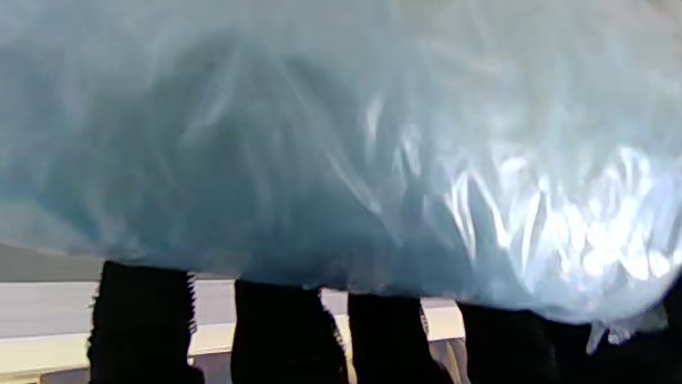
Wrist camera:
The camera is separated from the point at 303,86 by 3.7 inches.
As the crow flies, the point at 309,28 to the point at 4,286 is 14.4 inches.
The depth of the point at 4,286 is 15.5 inches.
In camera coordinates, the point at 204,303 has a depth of 18.6 inches.
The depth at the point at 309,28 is 3.6 inches.
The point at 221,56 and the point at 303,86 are 0.5 inches apart.
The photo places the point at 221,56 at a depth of 3.6 inches.
